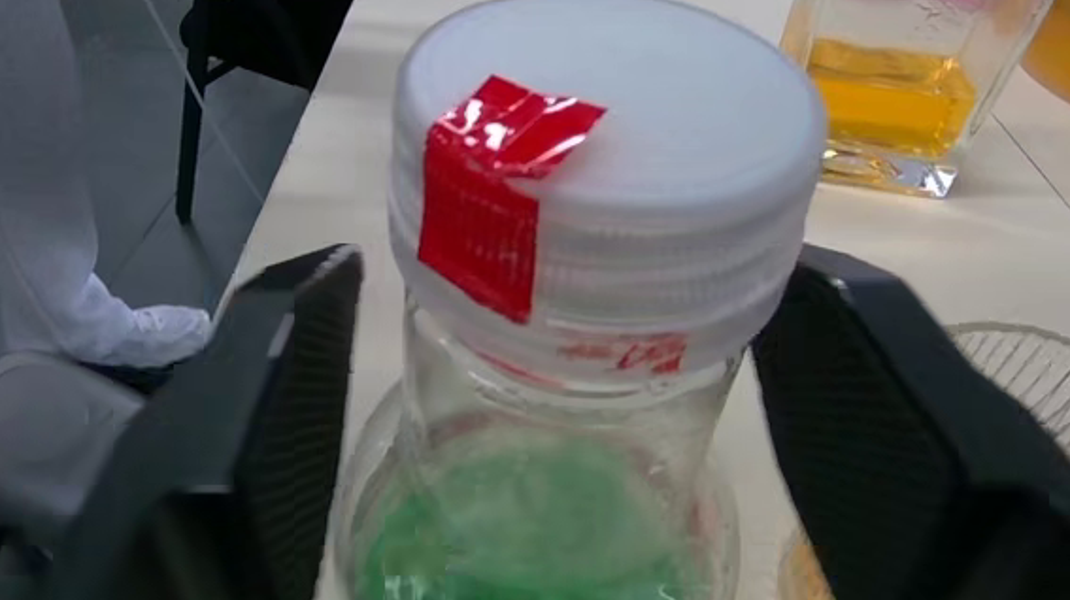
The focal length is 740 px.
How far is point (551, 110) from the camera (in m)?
0.065
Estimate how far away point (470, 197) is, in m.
0.062
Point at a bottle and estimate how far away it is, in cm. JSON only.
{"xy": [921, 0], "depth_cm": 32.3}
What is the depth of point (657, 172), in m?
0.062
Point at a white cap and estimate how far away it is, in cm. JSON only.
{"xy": [670, 217], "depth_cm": 6.0}
